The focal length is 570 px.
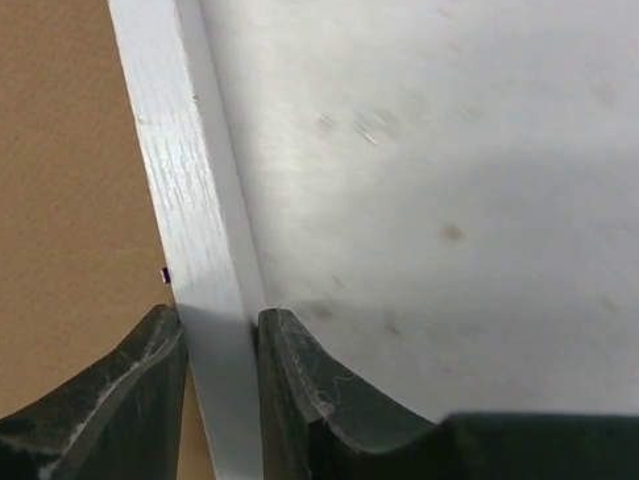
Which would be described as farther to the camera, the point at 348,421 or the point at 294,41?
the point at 294,41

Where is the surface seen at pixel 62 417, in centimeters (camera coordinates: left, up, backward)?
(3.4, -2.3, -7.0)

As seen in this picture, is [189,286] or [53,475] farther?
[189,286]

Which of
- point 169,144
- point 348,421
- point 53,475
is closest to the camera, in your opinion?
point 53,475

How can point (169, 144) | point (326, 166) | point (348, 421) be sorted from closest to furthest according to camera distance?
point (348, 421) → point (169, 144) → point (326, 166)

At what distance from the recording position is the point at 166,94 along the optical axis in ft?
0.467

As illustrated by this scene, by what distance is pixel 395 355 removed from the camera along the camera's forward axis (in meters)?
0.164

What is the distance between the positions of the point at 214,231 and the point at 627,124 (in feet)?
0.350

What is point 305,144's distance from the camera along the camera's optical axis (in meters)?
0.163

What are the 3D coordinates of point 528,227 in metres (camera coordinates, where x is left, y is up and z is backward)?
(-0.054, 0.003, -0.158)

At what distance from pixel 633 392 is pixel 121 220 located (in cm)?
14.2

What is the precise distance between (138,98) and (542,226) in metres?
0.109

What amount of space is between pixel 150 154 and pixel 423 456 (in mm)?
120

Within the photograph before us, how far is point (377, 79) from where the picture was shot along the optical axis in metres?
0.160

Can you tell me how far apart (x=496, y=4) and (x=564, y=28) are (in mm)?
18

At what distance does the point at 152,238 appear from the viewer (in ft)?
0.501

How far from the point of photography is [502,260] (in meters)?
0.160

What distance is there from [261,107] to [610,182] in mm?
93

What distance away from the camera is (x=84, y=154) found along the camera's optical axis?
153 millimetres

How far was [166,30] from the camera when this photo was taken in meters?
0.143

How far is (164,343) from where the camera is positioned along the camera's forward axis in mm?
109

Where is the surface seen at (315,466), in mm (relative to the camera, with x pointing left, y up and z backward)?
(1, -25, -64)

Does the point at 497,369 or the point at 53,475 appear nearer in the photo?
the point at 53,475
